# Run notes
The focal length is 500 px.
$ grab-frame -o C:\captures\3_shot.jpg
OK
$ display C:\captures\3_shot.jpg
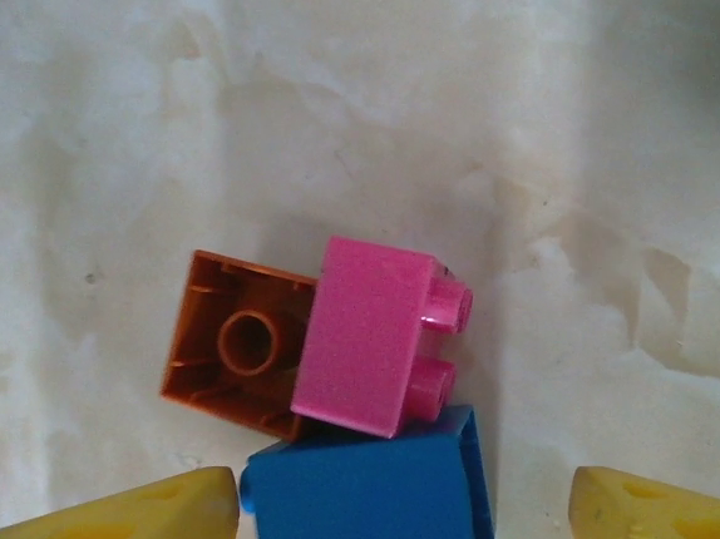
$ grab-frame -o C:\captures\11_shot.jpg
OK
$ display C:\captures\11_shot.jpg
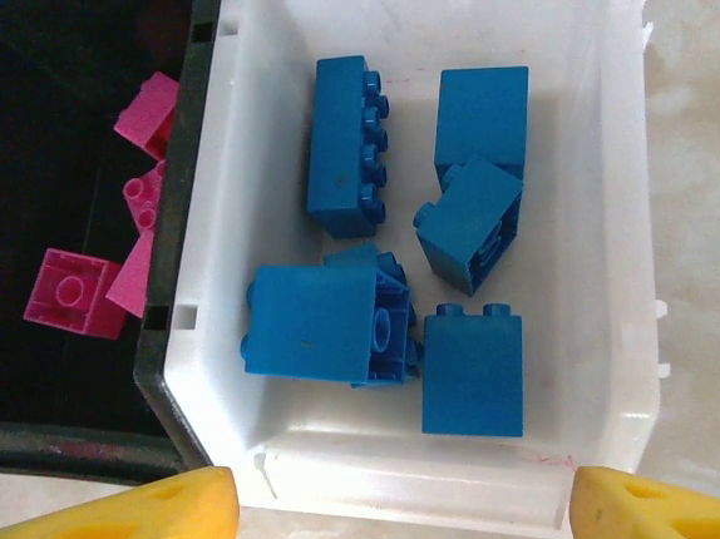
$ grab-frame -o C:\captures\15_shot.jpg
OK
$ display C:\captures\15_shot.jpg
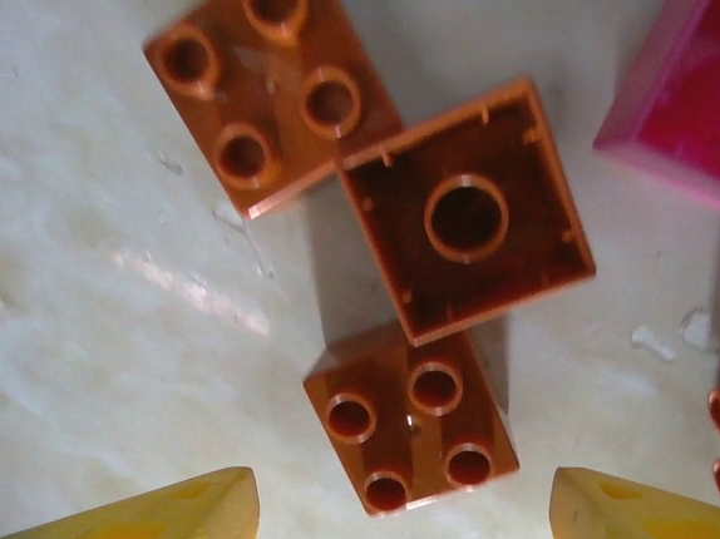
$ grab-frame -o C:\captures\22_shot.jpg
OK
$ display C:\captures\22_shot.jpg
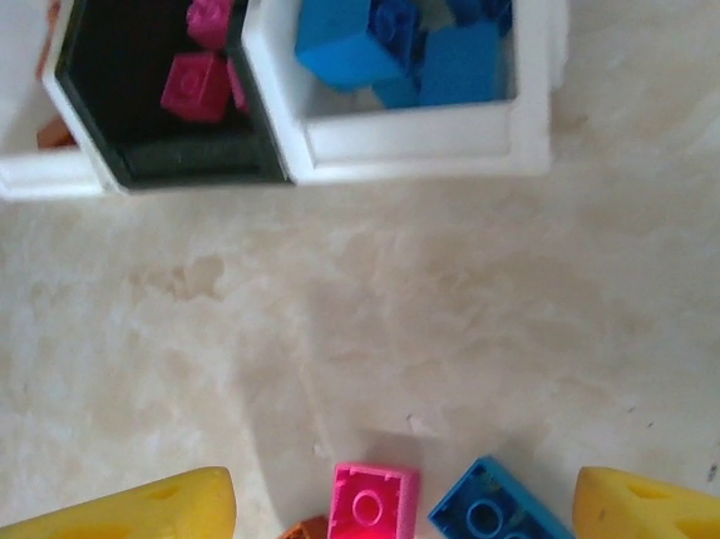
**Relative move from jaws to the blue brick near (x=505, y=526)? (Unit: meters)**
Approximately 0.038m right, 0.081m down and 0.060m forward.

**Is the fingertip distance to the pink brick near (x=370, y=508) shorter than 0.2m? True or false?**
True.

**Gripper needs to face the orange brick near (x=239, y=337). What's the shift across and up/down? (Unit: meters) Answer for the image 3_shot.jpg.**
Move the gripper 0.035m left and 0.021m up.

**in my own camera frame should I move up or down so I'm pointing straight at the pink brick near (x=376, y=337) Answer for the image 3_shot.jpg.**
The gripper should go up.

